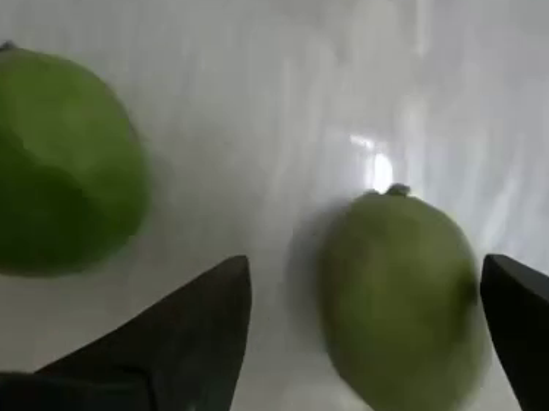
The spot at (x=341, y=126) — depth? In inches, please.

It's about 5.6 in away.

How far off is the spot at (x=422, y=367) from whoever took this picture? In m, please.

0.107 m.

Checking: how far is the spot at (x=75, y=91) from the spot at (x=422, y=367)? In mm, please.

They're about 98 mm apart.

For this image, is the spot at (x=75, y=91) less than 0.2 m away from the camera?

Yes.

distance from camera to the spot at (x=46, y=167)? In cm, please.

It's about 9.8 cm away.

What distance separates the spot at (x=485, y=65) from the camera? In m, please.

Somewhere near 0.143 m.

